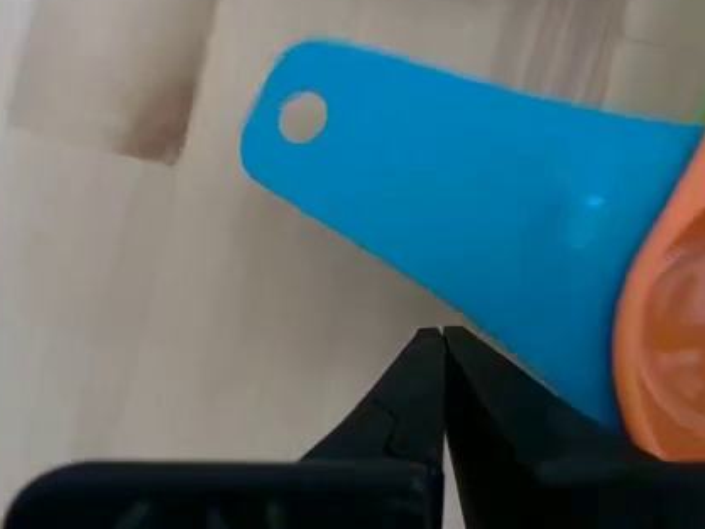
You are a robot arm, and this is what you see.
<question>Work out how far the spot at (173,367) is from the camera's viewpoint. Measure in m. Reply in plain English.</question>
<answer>0.14 metres from the camera.</answer>
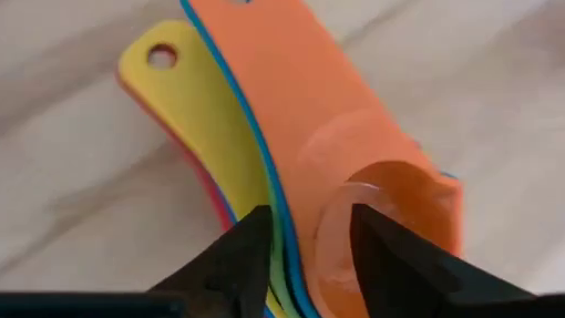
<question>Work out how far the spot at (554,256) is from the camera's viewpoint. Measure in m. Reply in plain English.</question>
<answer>0.24 metres from the camera.</answer>
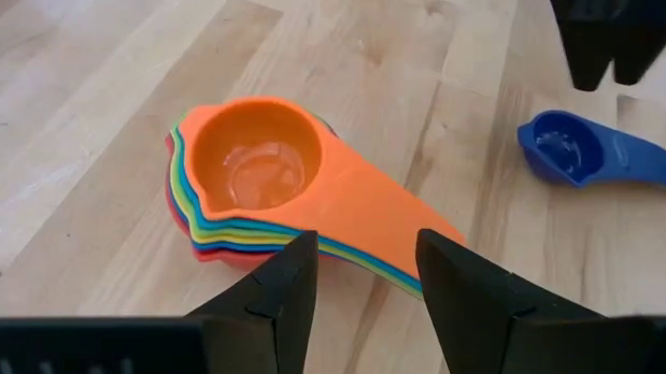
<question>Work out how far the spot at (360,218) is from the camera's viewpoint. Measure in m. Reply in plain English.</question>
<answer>0.14 metres from the camera.</answer>
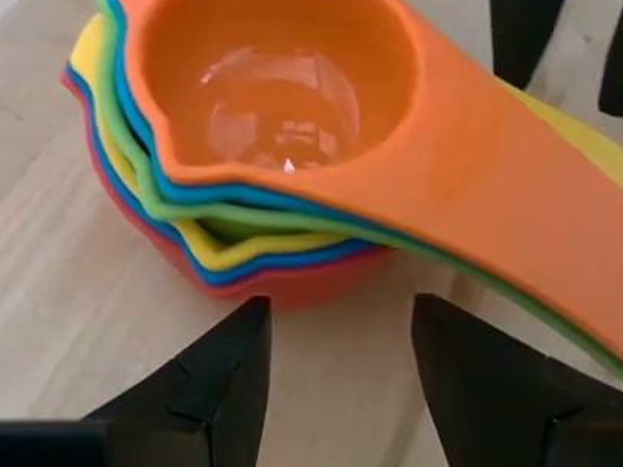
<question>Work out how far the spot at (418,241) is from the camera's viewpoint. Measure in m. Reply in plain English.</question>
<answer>0.09 metres from the camera.</answer>
